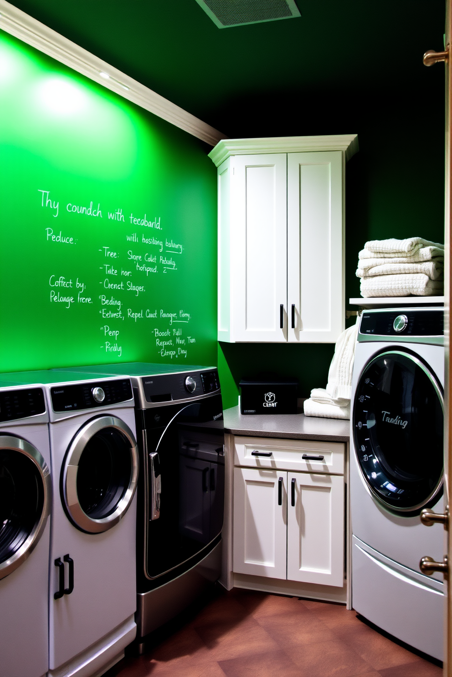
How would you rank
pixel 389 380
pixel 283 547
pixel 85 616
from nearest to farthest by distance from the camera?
pixel 85 616 → pixel 389 380 → pixel 283 547

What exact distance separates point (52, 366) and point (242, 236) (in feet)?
4.58

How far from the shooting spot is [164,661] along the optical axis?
6.47 ft

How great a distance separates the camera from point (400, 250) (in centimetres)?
230

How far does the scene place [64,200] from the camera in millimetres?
2262

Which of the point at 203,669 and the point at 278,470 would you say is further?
the point at 278,470

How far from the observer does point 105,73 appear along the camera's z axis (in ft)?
7.84

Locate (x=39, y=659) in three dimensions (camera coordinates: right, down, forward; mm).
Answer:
(-602, 1037, 1556)

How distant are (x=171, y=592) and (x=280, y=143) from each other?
8.08 ft

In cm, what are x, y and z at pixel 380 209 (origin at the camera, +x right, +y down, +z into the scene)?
(98, -81, 305)

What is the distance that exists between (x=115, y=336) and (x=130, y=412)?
28.1 inches

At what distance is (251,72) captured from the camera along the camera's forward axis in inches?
100

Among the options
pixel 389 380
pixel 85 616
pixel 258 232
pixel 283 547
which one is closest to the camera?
pixel 85 616

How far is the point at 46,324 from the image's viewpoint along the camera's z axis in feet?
7.16

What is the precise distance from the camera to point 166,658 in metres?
1.99

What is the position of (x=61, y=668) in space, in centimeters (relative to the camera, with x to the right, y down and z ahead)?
(-56, 113, 166)

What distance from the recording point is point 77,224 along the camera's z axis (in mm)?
2332

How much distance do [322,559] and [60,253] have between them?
1970 mm

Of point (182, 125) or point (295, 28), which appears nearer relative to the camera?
point (295, 28)

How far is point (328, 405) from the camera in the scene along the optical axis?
9.11 ft

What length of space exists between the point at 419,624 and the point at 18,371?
1.96 meters

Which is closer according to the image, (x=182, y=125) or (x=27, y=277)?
(x=27, y=277)

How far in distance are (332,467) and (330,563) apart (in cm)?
48
